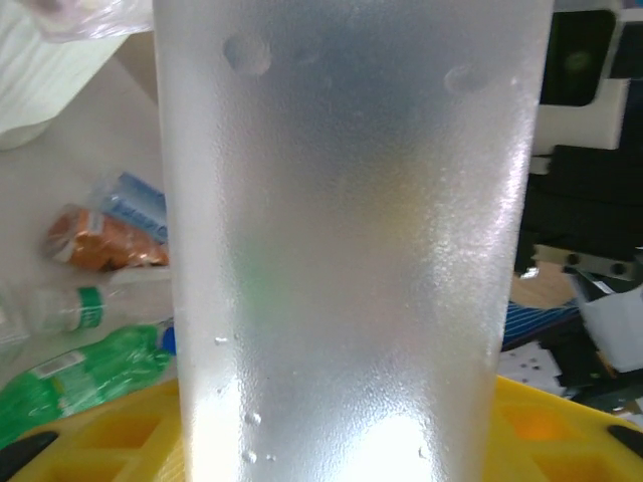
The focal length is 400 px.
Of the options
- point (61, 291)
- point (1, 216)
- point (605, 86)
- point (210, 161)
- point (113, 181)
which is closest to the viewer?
point (210, 161)

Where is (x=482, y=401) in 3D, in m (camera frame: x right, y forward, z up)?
(0.026, 0.063, -0.026)

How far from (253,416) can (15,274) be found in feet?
1.303

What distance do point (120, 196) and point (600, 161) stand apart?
0.431 meters

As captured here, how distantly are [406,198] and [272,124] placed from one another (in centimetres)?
2.1

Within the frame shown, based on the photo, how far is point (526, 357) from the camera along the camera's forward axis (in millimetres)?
486

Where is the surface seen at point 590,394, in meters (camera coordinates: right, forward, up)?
(0.304, 0.443, -0.174)

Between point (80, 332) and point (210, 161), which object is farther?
point (80, 332)

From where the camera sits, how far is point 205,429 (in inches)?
2.44

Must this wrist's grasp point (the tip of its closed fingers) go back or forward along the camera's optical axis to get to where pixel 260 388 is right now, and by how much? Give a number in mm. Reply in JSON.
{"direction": "back", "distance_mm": 33}

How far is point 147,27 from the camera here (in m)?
0.319

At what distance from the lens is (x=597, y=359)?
455 mm

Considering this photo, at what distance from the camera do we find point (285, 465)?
6.3 cm

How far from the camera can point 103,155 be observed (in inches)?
20.26

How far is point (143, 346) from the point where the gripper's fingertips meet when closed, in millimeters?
308

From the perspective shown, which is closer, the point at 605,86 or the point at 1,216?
the point at 605,86

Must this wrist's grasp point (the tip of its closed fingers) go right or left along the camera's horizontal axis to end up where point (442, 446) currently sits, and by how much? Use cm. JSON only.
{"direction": "right", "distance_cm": 1.8}

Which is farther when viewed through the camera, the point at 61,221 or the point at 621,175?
the point at 61,221

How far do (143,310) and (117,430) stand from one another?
356mm

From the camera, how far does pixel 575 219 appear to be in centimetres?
19.7

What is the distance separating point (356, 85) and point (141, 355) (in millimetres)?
356

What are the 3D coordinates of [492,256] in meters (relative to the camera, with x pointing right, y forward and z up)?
(0.026, 0.060, -0.002)

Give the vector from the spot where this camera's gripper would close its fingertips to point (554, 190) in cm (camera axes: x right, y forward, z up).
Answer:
(11.6, 10.4, 6.0)

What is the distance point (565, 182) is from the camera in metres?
0.194

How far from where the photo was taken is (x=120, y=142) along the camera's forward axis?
1.806ft

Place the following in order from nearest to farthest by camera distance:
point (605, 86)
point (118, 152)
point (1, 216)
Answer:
point (605, 86)
point (1, 216)
point (118, 152)

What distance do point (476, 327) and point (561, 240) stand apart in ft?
0.572
